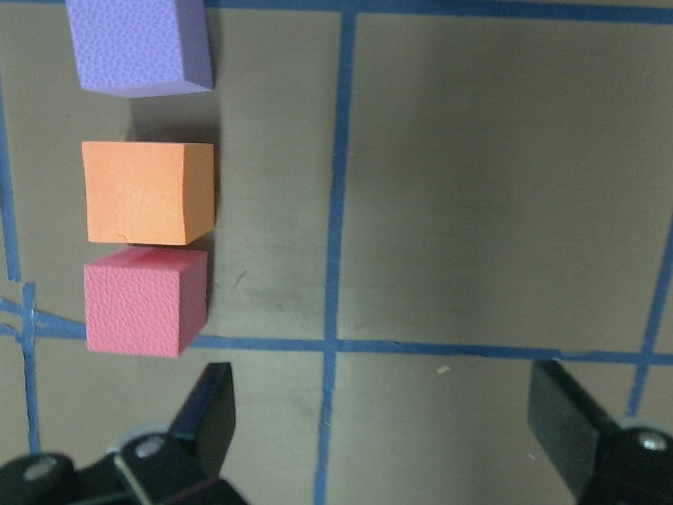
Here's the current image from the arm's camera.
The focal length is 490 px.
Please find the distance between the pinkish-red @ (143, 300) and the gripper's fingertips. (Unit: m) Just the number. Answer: 0.204
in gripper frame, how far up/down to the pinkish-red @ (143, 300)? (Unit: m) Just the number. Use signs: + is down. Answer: 0.023
